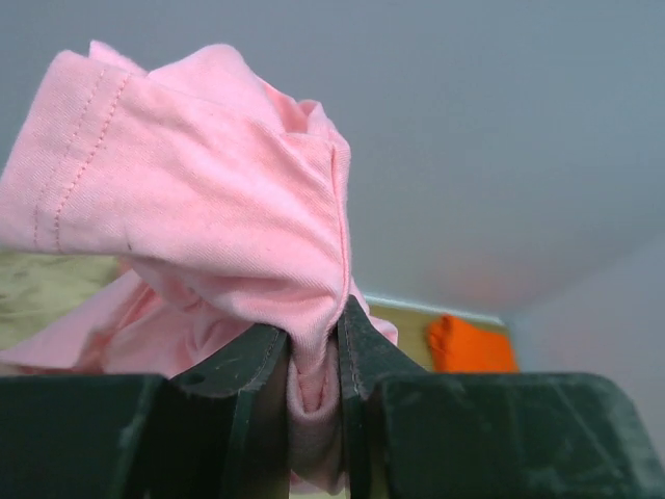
Distance of the spot at pixel <79, 242> from the lens?
About 9.8 cm.
Tell me how far into the scene the spot at pixel <450, 322> sits, measured from the camera.
About 85.7 cm.
Is it the case that the spot at pixel <525, 43> lies farther from the camera than the spot at pixel <349, 215>? (yes/no)
No.
What's the range from the camera to the spot at pixel <195, 130>?
About 10.3 cm.
